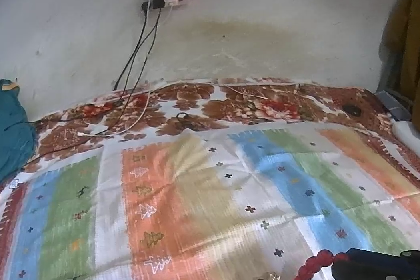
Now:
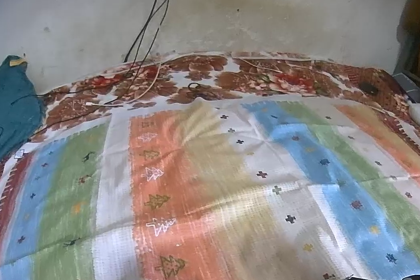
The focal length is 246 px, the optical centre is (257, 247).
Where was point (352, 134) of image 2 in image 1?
[336, 159]
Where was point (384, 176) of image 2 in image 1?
[367, 201]
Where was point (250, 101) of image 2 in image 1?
[236, 131]
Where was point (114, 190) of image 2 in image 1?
[110, 228]
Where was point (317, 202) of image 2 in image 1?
[302, 235]
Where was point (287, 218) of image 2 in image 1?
[275, 252]
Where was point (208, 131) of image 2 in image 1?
[197, 165]
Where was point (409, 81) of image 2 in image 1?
[391, 99]
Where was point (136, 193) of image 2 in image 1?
[131, 231]
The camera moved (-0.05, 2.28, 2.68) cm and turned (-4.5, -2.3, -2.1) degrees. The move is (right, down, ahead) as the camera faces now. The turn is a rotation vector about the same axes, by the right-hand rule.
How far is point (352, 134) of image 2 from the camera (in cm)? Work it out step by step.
In image 1: (336, 159)
Lens distortion: too large to triangulate
Estimated depth ≈ 60.9 cm
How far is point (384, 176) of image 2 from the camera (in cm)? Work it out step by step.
In image 1: (367, 201)
Lens distortion: too large to triangulate
Estimated depth ≈ 50.5 cm
